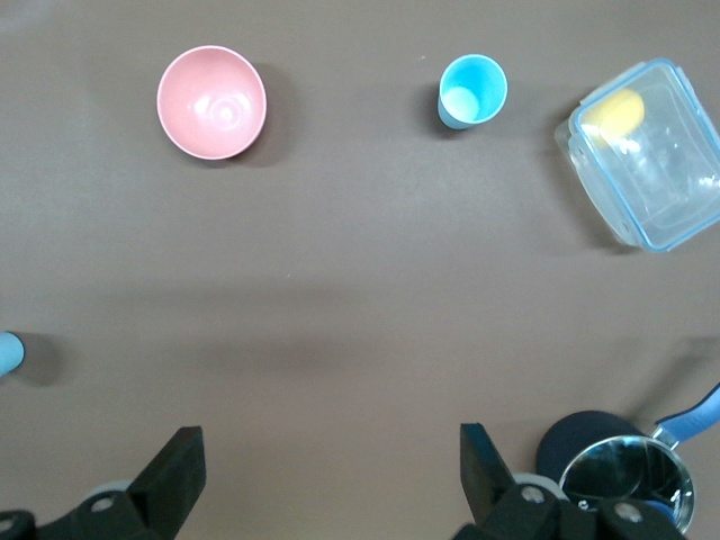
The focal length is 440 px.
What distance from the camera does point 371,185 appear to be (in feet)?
1.947

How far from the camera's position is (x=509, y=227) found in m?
0.597

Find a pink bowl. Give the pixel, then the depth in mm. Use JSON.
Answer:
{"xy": [212, 101], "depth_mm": 577}

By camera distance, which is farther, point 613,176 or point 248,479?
point 248,479

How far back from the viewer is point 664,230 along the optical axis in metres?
0.536

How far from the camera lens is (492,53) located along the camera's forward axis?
57.2cm

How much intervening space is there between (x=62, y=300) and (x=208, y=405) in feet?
0.844

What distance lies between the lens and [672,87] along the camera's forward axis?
0.514 metres

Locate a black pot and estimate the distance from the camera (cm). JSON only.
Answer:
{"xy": [624, 485], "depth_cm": 58.8}

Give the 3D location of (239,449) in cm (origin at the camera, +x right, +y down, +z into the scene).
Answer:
(-18.2, 26.2, 63.9)

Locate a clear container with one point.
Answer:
(664, 169)

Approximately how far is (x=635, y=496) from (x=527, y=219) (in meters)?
0.404

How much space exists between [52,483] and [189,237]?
433 millimetres

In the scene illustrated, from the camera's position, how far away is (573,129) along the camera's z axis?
0.522 m

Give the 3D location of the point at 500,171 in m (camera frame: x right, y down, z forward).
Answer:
(0.186, -0.136, 0.589)

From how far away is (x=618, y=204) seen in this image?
0.519 m

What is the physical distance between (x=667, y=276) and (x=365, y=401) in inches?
18.06

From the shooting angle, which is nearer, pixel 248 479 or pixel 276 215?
pixel 276 215

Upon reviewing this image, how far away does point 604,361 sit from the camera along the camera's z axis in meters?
0.615

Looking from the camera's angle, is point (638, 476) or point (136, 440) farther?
point (136, 440)
